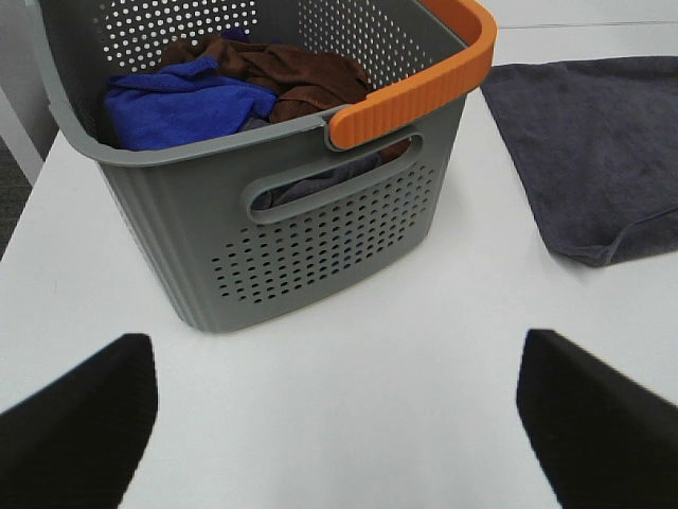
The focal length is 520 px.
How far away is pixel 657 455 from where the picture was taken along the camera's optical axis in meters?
0.074

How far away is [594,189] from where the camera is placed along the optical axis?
0.502 m

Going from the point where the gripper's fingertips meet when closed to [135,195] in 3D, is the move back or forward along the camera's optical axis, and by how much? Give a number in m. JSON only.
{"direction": "forward", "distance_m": 0.152}

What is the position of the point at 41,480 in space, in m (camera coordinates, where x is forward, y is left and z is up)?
(0.076, 0.043, -0.036)

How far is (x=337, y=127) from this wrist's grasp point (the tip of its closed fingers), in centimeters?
17.2

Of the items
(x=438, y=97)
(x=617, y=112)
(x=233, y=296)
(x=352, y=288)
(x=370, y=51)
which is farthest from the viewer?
(x=617, y=112)

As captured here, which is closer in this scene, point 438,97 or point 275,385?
point 438,97

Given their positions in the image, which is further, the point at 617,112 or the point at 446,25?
the point at 617,112

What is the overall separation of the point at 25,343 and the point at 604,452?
41.9cm

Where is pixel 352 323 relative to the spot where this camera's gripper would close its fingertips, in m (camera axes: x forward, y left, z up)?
(0.287, -0.012, -0.040)

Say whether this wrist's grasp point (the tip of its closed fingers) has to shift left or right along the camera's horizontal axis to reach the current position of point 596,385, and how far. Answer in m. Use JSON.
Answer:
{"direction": "right", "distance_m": 0.045}

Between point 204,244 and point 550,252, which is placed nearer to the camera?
point 204,244

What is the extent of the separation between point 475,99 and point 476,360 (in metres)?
0.329

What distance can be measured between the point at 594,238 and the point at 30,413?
18.40 inches

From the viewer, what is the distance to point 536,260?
1.470 feet

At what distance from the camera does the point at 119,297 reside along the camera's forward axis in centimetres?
42.4

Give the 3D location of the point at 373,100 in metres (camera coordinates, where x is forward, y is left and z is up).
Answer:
(0.276, -0.019, 0.069)

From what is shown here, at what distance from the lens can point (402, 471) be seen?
337mm

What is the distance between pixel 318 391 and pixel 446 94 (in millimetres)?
218

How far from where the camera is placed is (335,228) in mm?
356

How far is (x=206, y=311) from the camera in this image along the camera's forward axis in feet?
1.199

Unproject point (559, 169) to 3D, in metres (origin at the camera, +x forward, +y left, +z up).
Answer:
(0.522, -0.221, 0.062)

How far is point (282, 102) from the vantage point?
475 millimetres

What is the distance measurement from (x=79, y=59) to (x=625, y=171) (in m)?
0.538

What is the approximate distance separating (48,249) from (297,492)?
0.974 feet

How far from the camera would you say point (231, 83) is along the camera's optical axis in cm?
48.4

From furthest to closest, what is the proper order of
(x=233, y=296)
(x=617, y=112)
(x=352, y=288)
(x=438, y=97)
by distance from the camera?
(x=617, y=112) > (x=352, y=288) > (x=233, y=296) > (x=438, y=97)
